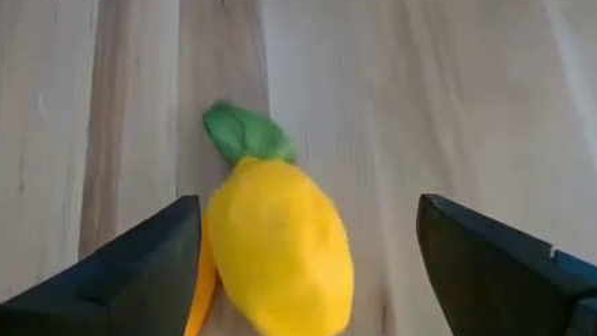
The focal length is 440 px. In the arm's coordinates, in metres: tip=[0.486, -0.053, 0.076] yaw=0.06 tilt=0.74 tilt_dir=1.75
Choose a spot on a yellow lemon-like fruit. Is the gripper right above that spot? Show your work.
Yellow lemon-like fruit: pixel (279, 249)
Where the gripper would land: (318, 236)
Error right in the picture ≈ -0.012 m
Error up in the picture ≈ -0.004 m
Picture right, in the arm's axes = (cos(yaw), sin(yaw)) = (cos(0.06), sin(0.06)) = (0.998, 0.060)
Picture up, in the arm's axes = (-sin(yaw), cos(yaw)) = (-0.060, 0.998)
Move = error right × picture right + error up × picture up = -0.012 × (0.998, 0.060) + (-0.004) × (-0.060, 0.998) = (-0.012, -0.005) m
Goal = tip + move = (0.486, -0.053) + (-0.012, -0.005) = (0.474, -0.058) m
Length of the move = √((-0.012)² + (-0.005)²) = 0.013 m
Lined up (within 0.02 m)? 0.013 < 0.02, so yes
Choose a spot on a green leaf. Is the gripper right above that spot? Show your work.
Green leaf: pixel (246, 136)
Where the gripper would land: (318, 236)
Error right in the picture ≈ -0.028 m
Error up in the picture ≈ 0.045 m
Picture right, in the arm's axes = (cos(yaw), sin(yaw)) = (cos(0.06), sin(0.06)) = (0.998, 0.060)
Picture up, in the arm's axes = (-sin(yaw), cos(yaw)) = (-0.060, 0.998)
Move = error right × picture right + error up × picture up = -0.028 × (0.998, 0.060) + 0.045 × (-0.060, 0.998) = (-0.031, 0.043) m
Goal = tip + move = (0.486, -0.053) + (-0.031, 0.043) = (0.455, -0.010) m
Length of the move = √((-0.031)² + 0.043²) = 0.053 m
Lined up (within 0.02 m)? 0.053 ≥ 0.02, so no
